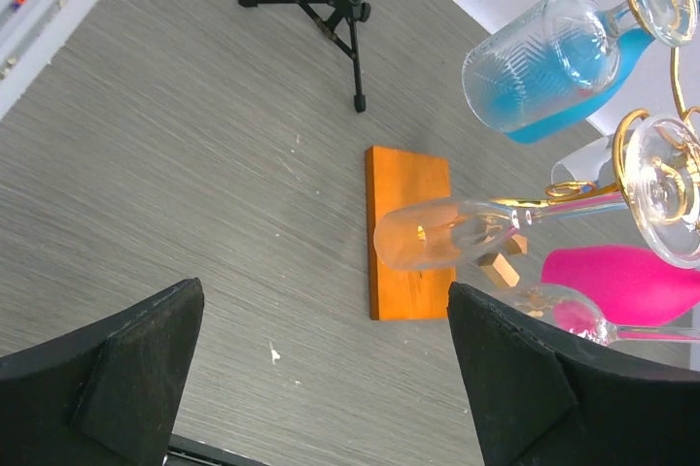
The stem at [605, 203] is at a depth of 20.4 centimeters.
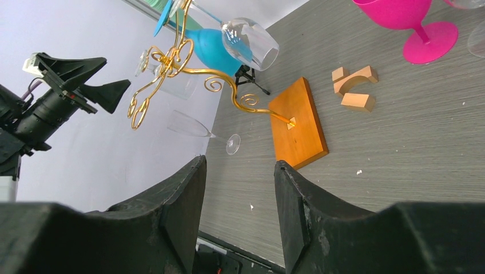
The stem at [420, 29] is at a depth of 37.4 centimeters.
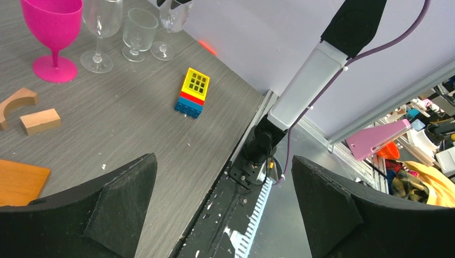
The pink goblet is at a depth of 35.0 centimeters.
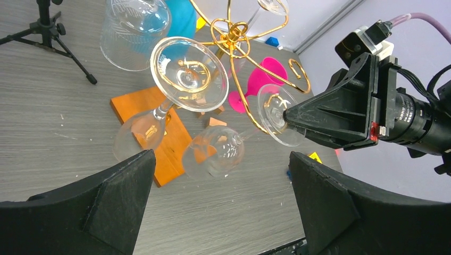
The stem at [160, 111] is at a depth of 24.5 centimeters.
